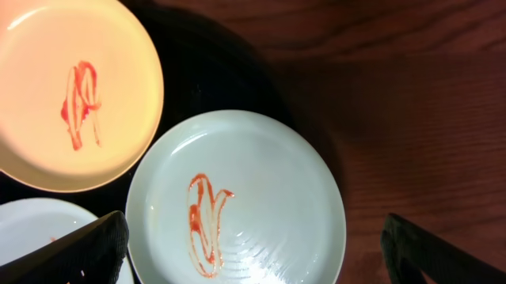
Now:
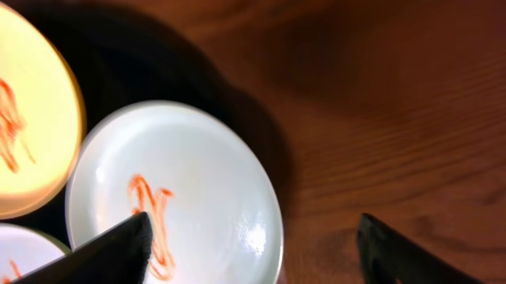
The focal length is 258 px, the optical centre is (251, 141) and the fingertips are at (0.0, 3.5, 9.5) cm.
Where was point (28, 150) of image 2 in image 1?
[96, 132]
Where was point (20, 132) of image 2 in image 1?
[93, 113]
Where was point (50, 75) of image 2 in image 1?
[136, 67]
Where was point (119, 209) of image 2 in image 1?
[176, 202]
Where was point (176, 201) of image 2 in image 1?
[235, 201]
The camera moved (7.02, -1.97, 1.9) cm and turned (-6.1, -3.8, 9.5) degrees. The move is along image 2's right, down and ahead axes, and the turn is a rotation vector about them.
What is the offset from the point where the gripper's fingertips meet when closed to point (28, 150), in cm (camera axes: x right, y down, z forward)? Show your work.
Match in image 1: (96, 132)
Lens distortion: small
With the camera's turn undone = (96, 132) rotated by (6.1, 3.8, -9.5) degrees = (116, 129)
Shift in x = 116 - 28 = 88 px
Pixels from centre = 116 - 251 = -135 px
Depth = (focal length * move right - pixels from centre * move ahead) / shift = (258 * 7.02 - (-135) * 1.9) / 88 = (1811.16 - (-256.5)) / 88 = 2067.66 / 88 = 23.5 cm
Right of the camera ~ -20.6 cm
Down from the camera ~ 0.9 cm
Offset = (right, down, depth) - fingertips = (-20.6, 0.9, 23.5) - (0.0, 3.5, 9.5) = (-20.6, -2.6, 14.0) cm
Would the fingertips close on that exact spot? no
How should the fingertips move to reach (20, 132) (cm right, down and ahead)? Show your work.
Match in image 1: (93, 113)
Lens distortion: small
With the camera's turn undone = (93, 113) rotated by (6.1, 3.8, -9.5) degrees = (109, 111)
Shift in x = 109 - 20 = 89 px
Pixels from centre = 109 - 251 = -142 px
Depth = (focal length * move right - pixels from centre * move ahead) / shift = (258 * 7.02 - (-142) * 1.9) / 89 = (1811.16 - (-269.8)) / 89 = 2080.96 / 89 = 23.4 cm
Right of the camera ~ -21.2 cm
Down from the camera ~ -0.8 cm
Offset = (right, down, depth) - fingertips = (-21.2, -0.8, 23.4) - (0.0, 3.5, 9.5) = (-21.2, -4.3, 13.9) cm
Would the fingertips close on that exact spot? no
